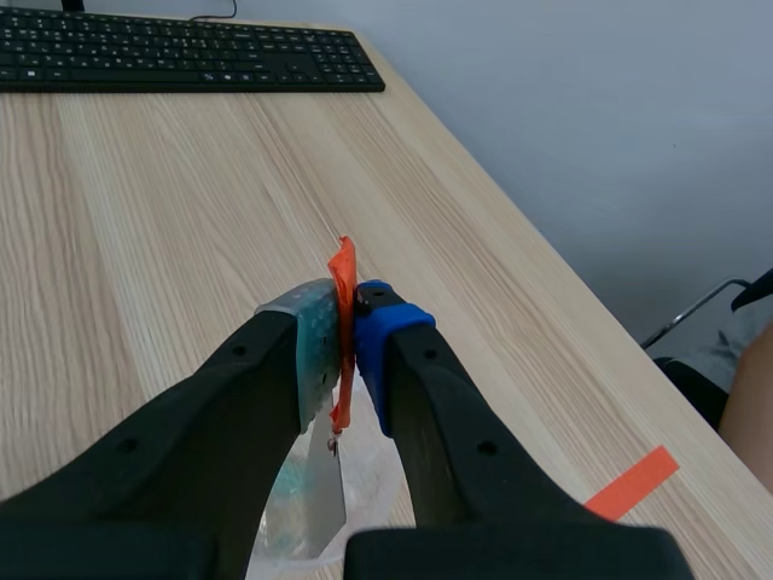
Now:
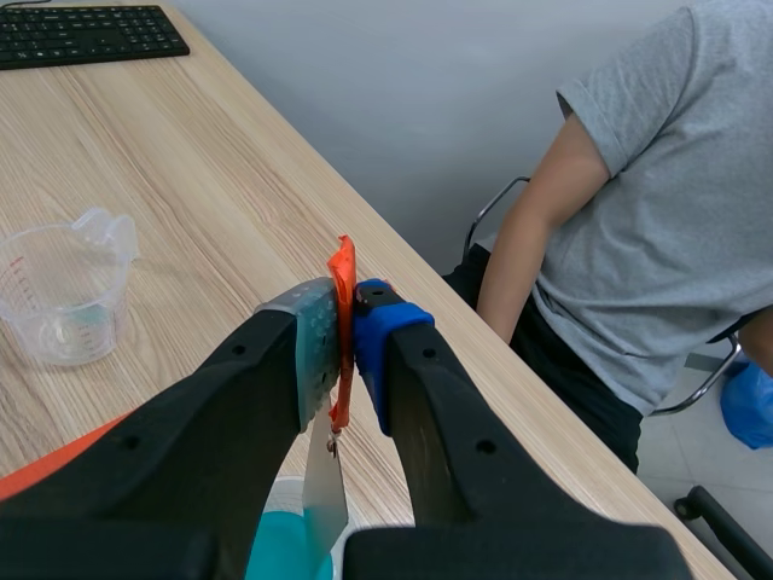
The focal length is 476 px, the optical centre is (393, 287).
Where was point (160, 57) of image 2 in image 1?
[352, 92]
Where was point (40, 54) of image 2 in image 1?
[228, 78]
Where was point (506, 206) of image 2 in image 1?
[706, 308]
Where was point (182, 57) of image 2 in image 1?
[376, 94]
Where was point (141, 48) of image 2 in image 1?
[335, 80]
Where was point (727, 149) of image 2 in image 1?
out of view
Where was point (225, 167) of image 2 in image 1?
[439, 245]
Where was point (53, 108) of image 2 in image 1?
[238, 144]
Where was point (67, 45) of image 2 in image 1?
[256, 69]
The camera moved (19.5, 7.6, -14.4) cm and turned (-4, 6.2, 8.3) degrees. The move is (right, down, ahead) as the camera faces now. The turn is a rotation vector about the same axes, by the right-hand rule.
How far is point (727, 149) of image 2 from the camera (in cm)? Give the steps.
Match in image 1: out of view, so can't triangulate
Estimated depth ≈ 59.4 cm
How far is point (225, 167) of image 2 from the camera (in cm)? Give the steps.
Match in image 1: (439, 245)
Lens distortion: small
Without the rotation = (439, 245) rotated by (4, -6.2, -8.3) degrees = (379, 209)
Shift in x = 379 - 225 = 154 px
Pixels from centre = 379 - 393 = -14 px
Depth = (focal length · move right - pixels from centre · move ahead) / shift = (476 · 19.5 - (-14) · (-14.4)) / 154 = (9282 - 201.6) / 154 = 9080.4 / 154 = 59.0 cm
